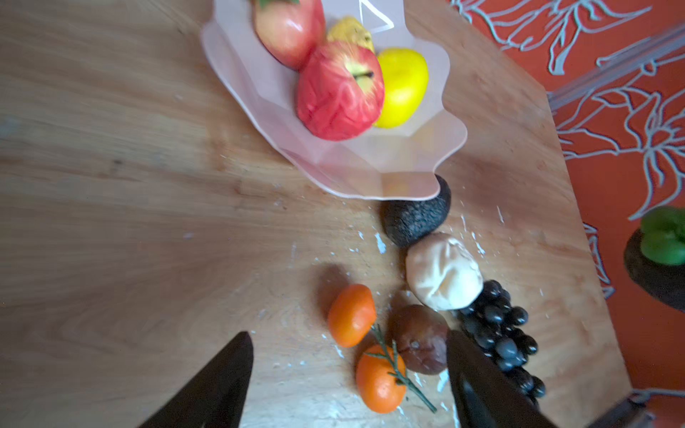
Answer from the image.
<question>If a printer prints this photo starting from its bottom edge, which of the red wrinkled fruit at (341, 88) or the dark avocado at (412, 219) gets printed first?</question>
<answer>the dark avocado</answer>
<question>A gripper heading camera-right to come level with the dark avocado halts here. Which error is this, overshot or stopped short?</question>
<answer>stopped short</answer>
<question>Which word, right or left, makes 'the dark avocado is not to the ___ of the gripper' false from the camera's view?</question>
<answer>right</answer>
